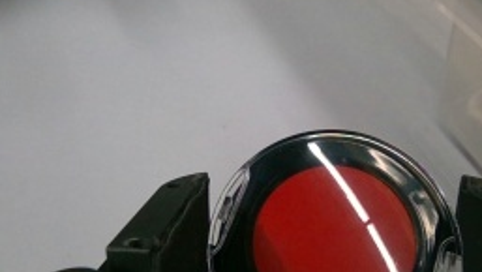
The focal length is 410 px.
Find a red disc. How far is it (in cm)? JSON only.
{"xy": [334, 239], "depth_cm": 8.6}
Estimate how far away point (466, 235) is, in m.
0.092
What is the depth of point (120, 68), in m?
0.257
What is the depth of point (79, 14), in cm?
29.4
